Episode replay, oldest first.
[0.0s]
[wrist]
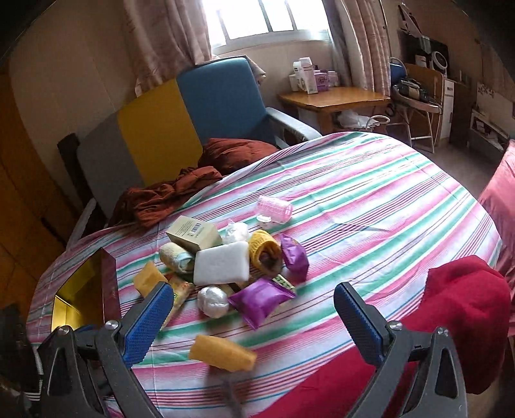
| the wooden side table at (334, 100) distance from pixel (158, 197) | 94.8cm. |
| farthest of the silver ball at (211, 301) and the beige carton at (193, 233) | The beige carton. |
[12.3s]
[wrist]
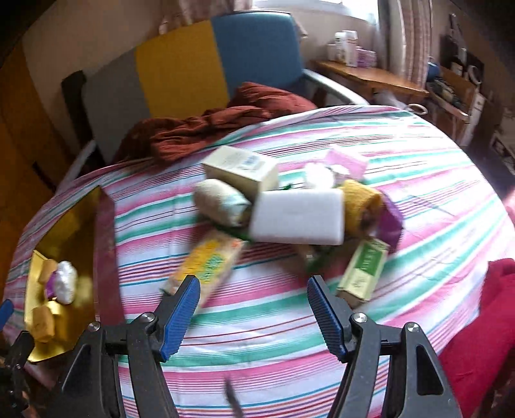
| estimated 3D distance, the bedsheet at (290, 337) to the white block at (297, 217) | 11.9cm. |
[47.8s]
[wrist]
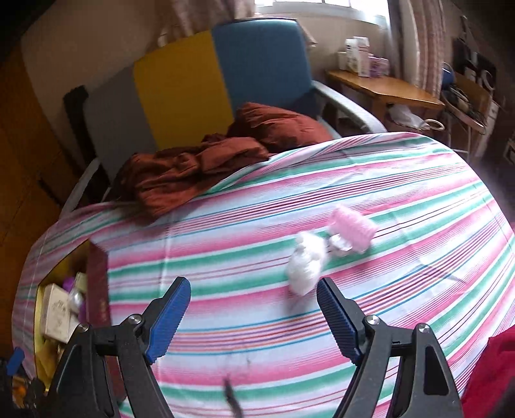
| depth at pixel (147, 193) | 32.0cm. |
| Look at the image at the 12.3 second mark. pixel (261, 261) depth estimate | 21.8cm. |
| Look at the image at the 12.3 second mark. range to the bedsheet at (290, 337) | 16.5cm. |
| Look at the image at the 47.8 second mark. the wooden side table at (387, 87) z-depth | 59.1cm. |
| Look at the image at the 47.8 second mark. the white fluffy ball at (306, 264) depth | 20.4cm. |
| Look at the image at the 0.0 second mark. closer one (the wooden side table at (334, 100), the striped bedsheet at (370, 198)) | The striped bedsheet. |
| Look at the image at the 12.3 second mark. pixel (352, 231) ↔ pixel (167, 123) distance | 38.8cm. |
